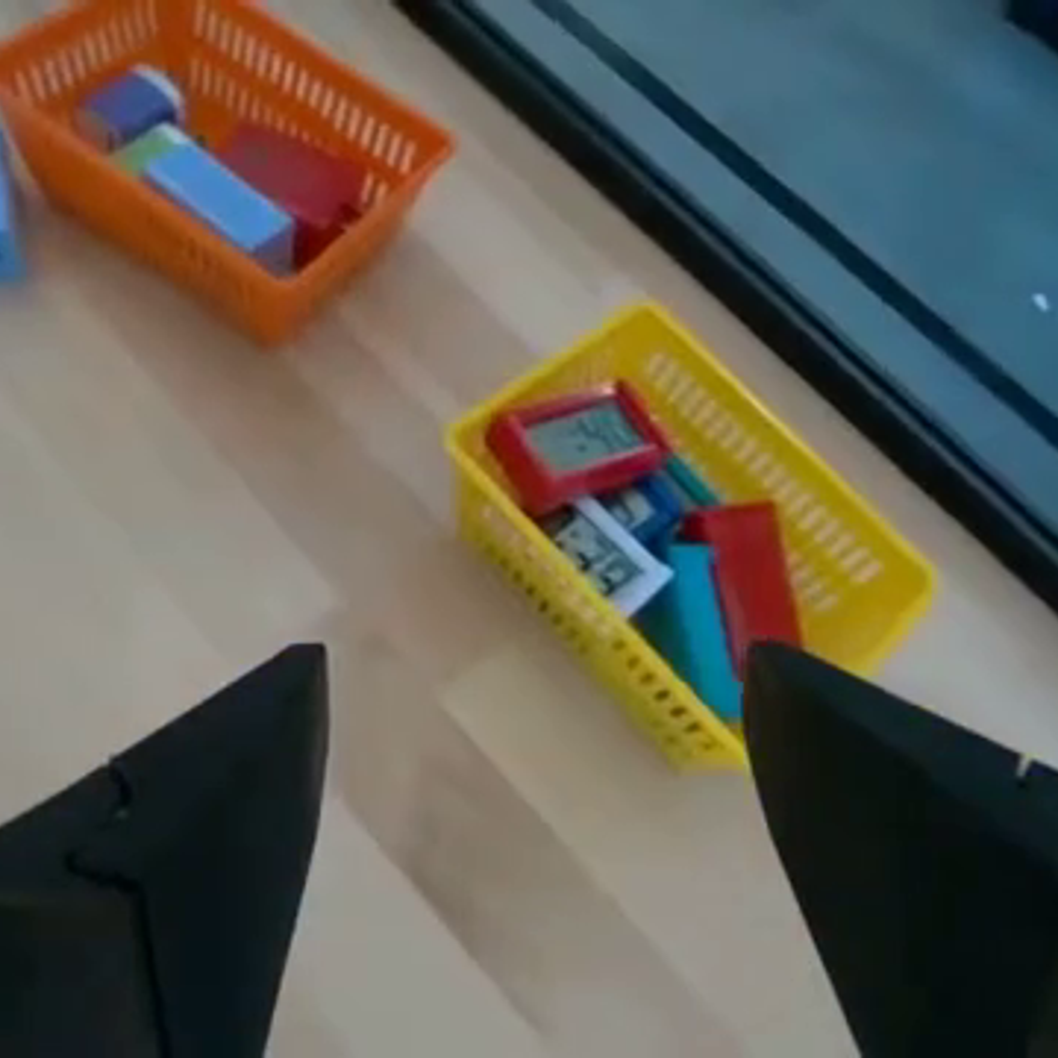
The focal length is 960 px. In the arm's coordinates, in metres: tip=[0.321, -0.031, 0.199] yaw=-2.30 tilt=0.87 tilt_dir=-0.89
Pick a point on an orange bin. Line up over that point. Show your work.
Orange bin: pixel (257, 74)
Spot straight below the gripper: (354, 910)
Gap right in the picture ~ -0.065 m
Gap up in the picture ~ 0.334 m
Picture right, in the arm's axes = (cos(yaw), sin(yaw)) = (cos(-2.30), sin(-2.30)) = (-0.666, -0.746)
Picture up, in the arm's axes = (-sin(yaw), cos(yaw)) = (0.746, -0.666)
Move = gap right * picture right + gap up * picture up = -0.065 * (-0.666, -0.746) + 0.334 * (0.746, -0.666) = (0.292, -0.174) m
Goal = tip + move = (0.321, -0.031) + (0.292, -0.174) = (0.613, -0.205) m
Distance to move = sqrt(0.292**2 + (-0.174)**2) = 0.340 m
Lined up before moving (within 0.02 m)? 0.340 >= 0.02, so no
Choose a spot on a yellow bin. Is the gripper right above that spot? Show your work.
Yellow bin: pixel (862, 577)
Spot straight below the gripper: (354, 910)
Gap right in the picture ~ 0.179 m
Gap up in the picture ~ 0.117 m
Picture right, in the arm's axes = (cos(yaw), sin(yaw)) = (cos(-2.30), sin(-2.30)) = (-0.666, -0.746)
Picture up, in the arm's axes = (-sin(yaw), cos(yaw)) = (0.746, -0.666)
Move = gap right * picture right + gap up * picture up = 0.179 * (-0.666, -0.746) + 0.117 * (0.746, -0.666) = (-0.032, -0.211) m
Goal = tip + move = (0.321, -0.031) + (-0.032, -0.211) = (0.289, -0.242) m
Distance to move = sqrt((-0.032)**2 + (-0.211)**2) = 0.213 m
Lined up (within 0.02 m)? 0.213 >= 0.02, so no
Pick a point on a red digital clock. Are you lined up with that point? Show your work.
Red digital clock: pixel (574, 445)
Spot straight below the gripper: (354, 910)
Gap right in the picture ~ 0.064 m
Gap up in the picture ~ 0.149 m
Picture right, in the arm's axes = (cos(yaw), sin(yaw)) = (cos(-2.30), sin(-2.30)) = (-0.666, -0.746)
Picture up, in the arm's axes = (-sin(yaw), cos(yaw)) = (0.746, -0.666)
Move = gap right * picture right + gap up * picture up = 0.064 * (-0.666, -0.746) + 0.149 * (0.746, -0.666) = (0.069, -0.147) m
Goal = tip + move = (0.321, -0.031) + (0.069, -0.147) = (0.390, -0.178) m
Distance to move = sqrt(0.069**2 + (-0.147)**2) = 0.162 m
Lined up (within 0.02 m)? 0.162 >= 0.02, so no
